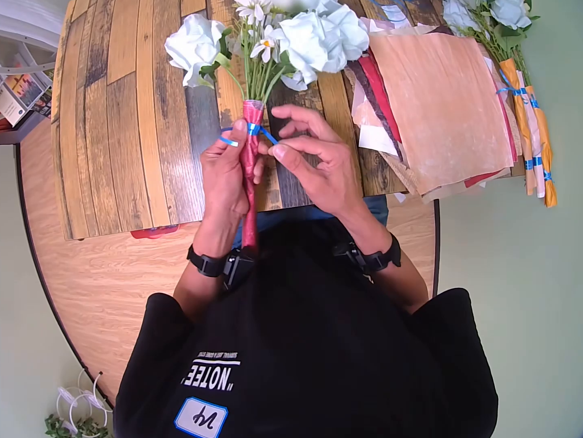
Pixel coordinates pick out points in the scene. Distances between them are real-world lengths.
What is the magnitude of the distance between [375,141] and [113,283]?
169.7 cm

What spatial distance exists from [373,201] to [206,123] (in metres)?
0.41

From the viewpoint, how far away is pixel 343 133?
1.198ft

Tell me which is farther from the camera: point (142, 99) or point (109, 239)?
point (109, 239)

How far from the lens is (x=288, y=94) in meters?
0.36

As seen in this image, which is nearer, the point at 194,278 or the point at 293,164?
the point at 293,164

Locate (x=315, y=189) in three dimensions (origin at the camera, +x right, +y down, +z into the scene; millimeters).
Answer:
(27, -33, 279)

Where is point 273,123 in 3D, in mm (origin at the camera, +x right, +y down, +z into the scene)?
(-26, -147, 368)

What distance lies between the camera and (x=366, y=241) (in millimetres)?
335

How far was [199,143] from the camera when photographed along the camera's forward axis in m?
0.38

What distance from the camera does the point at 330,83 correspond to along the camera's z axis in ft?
1.15

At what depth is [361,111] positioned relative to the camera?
348 millimetres

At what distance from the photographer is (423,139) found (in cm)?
34.7

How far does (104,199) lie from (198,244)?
0.28 metres

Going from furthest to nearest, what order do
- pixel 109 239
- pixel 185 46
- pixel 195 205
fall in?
pixel 109 239 > pixel 195 205 > pixel 185 46

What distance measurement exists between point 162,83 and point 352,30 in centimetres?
33.5

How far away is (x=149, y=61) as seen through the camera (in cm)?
35.5

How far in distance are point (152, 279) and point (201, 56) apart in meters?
1.36

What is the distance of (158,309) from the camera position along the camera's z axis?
0.926ft

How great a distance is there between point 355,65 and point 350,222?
245mm

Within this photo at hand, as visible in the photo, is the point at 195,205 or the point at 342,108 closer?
the point at 342,108

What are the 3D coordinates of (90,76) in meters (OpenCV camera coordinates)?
(-0.455, -0.329, 0.362)

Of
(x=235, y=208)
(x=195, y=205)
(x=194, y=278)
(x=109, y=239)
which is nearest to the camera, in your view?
(x=235, y=208)
